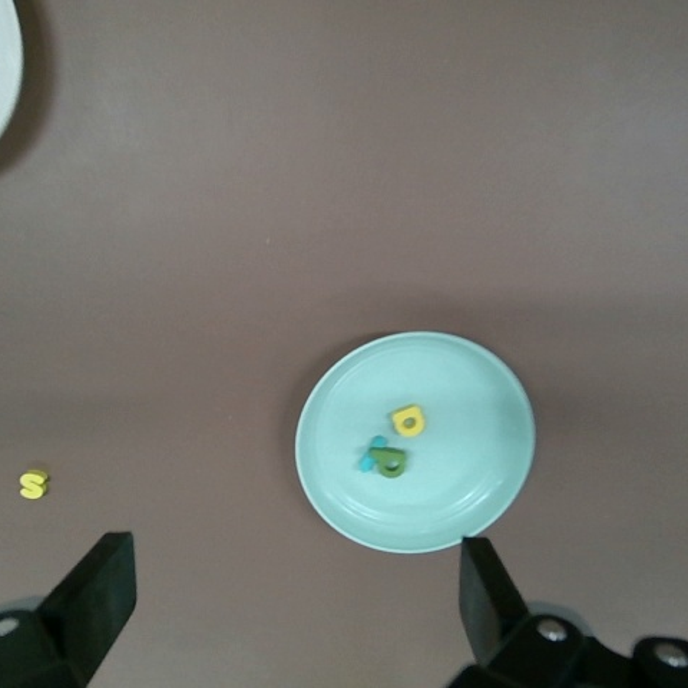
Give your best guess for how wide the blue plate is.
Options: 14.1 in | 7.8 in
7.8 in

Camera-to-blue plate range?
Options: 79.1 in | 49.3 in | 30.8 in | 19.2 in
19.2 in

